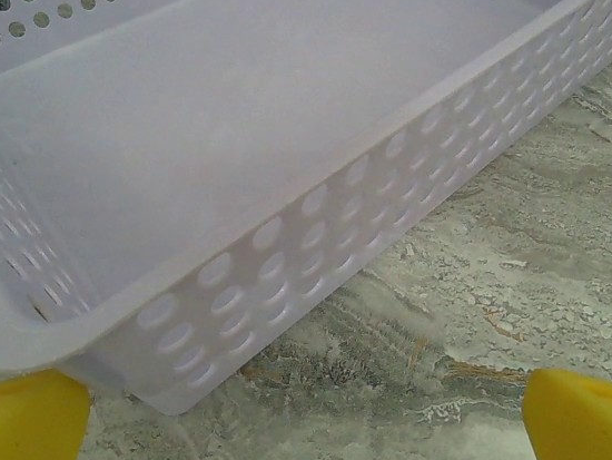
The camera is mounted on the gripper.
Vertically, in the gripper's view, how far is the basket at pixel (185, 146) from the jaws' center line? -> 1.5 cm up
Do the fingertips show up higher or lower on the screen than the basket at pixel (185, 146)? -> lower
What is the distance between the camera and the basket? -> 21.8 cm
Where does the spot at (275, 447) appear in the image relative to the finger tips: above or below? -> below
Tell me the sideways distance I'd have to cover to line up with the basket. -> 5.9 cm left
